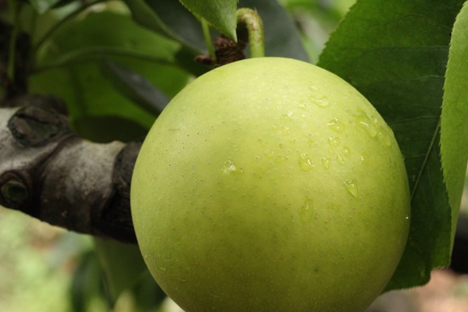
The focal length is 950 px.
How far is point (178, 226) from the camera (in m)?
0.274
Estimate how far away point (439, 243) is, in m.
0.310
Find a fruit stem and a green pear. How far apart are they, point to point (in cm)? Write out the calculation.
Fruit stem: at (253, 30), depth ≈ 31.7 cm
Green pear: at (270, 198), depth ≈ 26.8 cm
Gap across the image ≈ 5.6 cm
Depth gap = 31.7 − 26.8 = 4.9 cm
Distance = √(gap across the image² + depth gap²) = √(5.6² + 4.9²) = 7.4 cm
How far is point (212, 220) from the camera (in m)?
0.269
